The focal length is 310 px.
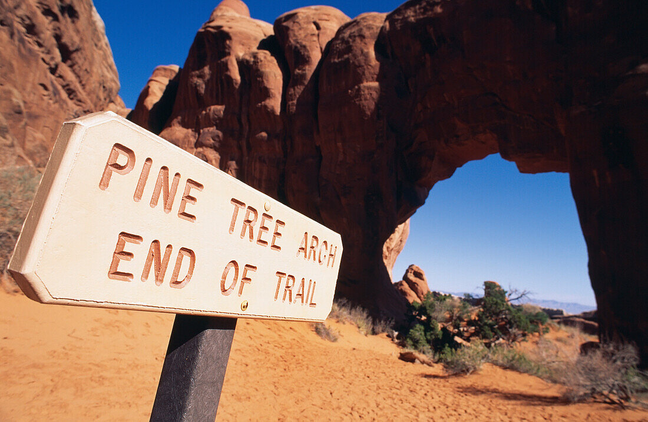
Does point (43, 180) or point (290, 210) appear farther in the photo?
point (290, 210)

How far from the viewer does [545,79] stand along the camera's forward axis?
27.9 feet

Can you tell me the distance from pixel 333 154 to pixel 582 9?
8018 mm

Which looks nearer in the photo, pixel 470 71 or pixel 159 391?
pixel 159 391

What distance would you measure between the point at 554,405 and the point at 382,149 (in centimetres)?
893

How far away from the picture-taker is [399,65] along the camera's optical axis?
11.8 metres

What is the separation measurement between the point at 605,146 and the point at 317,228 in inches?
333

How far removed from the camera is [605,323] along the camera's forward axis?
6.51 metres

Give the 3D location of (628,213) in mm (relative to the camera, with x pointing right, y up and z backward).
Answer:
(6240, -48, -6438)

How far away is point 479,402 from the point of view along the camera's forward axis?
4.46 m

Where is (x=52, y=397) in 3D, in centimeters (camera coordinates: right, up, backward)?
(-248, -170, -287)

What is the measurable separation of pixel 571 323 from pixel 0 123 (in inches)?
982

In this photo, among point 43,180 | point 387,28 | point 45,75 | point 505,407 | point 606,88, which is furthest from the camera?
point 387,28

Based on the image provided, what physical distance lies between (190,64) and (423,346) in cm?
1640

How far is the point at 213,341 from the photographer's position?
44.7 inches

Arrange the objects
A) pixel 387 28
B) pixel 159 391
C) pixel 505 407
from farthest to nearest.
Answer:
pixel 387 28 → pixel 505 407 → pixel 159 391

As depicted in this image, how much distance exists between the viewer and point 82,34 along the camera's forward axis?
1102 centimetres

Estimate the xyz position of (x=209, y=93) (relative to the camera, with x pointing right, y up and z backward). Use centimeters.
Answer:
(-554, 567, -1517)

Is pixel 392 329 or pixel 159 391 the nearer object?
pixel 159 391

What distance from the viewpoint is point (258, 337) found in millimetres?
5883

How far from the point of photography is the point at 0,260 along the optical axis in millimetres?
4238

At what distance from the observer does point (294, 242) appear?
1.39 metres

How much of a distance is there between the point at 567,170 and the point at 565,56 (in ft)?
13.2
